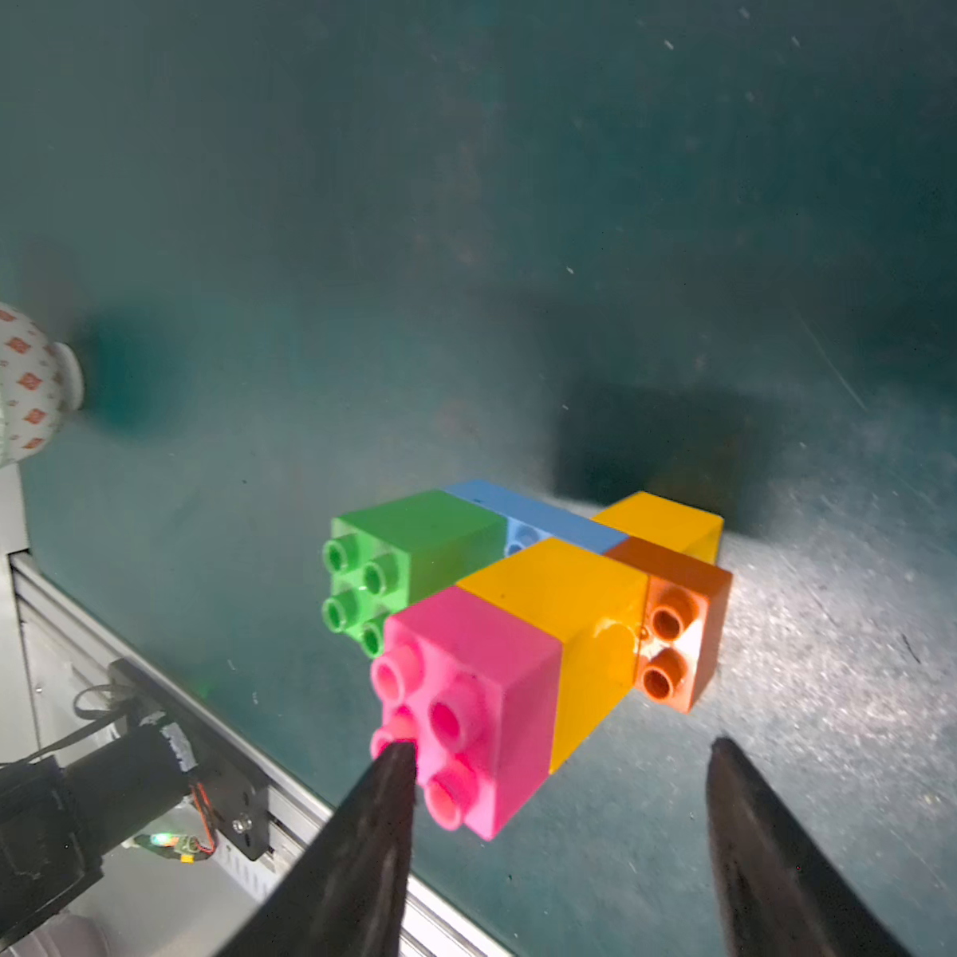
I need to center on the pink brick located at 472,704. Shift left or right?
left

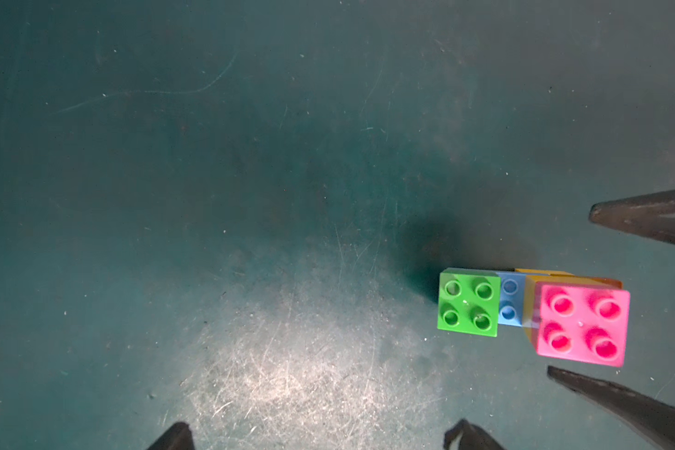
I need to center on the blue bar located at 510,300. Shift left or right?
right

